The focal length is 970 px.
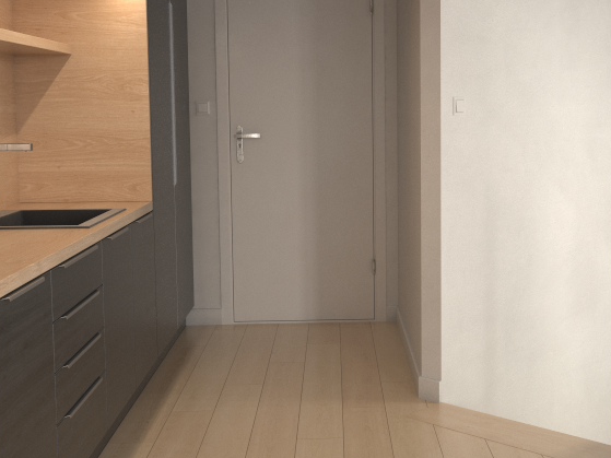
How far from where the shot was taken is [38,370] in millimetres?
2768

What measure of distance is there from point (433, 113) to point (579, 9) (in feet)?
4.00

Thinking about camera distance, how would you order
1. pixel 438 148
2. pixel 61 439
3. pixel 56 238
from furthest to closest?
pixel 438 148 > pixel 56 238 > pixel 61 439

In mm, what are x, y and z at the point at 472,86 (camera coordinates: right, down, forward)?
(726, -617, 4150)

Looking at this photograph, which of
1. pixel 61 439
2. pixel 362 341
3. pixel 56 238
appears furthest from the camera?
pixel 362 341

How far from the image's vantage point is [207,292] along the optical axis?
5761mm

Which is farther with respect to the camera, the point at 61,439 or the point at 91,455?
the point at 91,455

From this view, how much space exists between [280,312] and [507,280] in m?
1.72

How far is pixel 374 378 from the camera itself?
4560 millimetres

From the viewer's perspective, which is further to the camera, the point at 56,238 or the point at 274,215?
the point at 274,215

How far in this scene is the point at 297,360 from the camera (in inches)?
194

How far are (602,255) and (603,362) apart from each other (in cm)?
58

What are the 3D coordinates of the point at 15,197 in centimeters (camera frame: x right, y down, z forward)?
(-129, -14, 443)

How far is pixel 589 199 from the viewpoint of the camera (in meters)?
4.90

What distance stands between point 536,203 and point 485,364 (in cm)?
81

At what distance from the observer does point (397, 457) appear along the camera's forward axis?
354 centimetres

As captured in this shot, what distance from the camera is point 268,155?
565 cm

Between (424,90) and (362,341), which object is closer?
(424,90)

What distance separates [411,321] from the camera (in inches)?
187

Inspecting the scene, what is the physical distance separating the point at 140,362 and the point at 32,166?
1.04 m

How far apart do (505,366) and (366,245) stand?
4.75 feet

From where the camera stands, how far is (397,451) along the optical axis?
11.8ft

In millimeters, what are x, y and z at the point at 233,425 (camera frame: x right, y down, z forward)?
(-286, 787, 3951)
